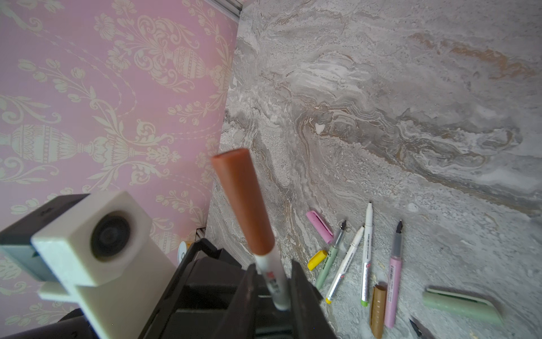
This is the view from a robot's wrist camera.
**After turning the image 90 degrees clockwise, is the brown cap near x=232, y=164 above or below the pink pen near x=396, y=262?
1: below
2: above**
2

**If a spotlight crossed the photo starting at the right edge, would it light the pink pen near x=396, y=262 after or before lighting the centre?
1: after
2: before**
2

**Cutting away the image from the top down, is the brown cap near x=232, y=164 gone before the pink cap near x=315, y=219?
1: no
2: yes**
2

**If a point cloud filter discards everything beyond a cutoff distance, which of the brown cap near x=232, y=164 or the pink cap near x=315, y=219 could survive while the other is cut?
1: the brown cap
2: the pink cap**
1

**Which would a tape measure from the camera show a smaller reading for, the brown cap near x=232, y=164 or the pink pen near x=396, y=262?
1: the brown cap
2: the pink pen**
1

